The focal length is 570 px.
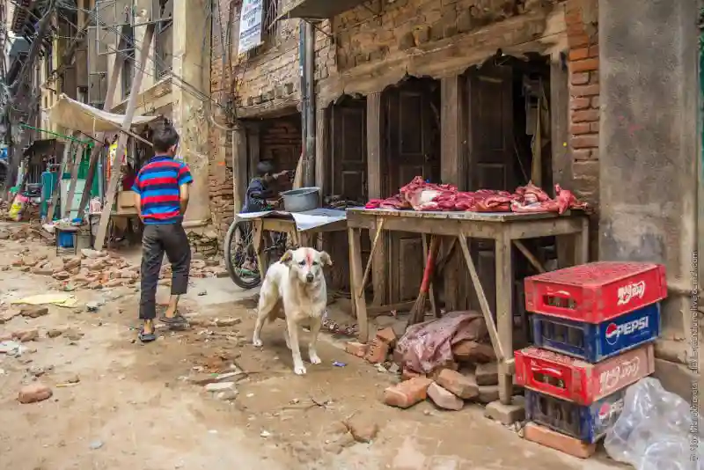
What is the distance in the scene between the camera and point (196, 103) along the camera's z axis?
11.4 m

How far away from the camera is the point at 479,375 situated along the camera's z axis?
4.25 metres

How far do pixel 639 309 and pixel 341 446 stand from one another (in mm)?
2083

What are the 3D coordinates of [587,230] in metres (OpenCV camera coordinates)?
(1.82, -0.04, 4.39)

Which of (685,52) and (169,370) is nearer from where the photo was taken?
(685,52)

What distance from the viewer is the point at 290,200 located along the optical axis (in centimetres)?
722

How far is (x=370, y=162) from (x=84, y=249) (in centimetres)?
682

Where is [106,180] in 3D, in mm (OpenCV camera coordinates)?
(-7235, -1598, 16734)

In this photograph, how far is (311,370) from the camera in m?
4.96

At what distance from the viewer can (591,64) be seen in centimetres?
436

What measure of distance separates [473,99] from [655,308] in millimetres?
2883

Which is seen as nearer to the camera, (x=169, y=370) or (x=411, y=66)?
(x=169, y=370)

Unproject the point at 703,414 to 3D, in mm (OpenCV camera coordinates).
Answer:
(2244, 1143, 3619)

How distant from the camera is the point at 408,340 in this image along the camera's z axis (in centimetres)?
486

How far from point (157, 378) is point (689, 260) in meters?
4.12

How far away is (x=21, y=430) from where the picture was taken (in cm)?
374

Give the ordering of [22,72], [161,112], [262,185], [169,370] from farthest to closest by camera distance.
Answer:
[22,72]
[161,112]
[262,185]
[169,370]

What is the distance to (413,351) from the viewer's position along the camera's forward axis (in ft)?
15.3

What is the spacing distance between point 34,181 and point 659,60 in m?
31.0

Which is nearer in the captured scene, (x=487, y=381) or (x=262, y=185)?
(x=487, y=381)

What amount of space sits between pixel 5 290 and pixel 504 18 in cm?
779

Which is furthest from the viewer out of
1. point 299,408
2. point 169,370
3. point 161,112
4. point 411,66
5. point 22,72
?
point 22,72

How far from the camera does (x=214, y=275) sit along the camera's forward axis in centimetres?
967
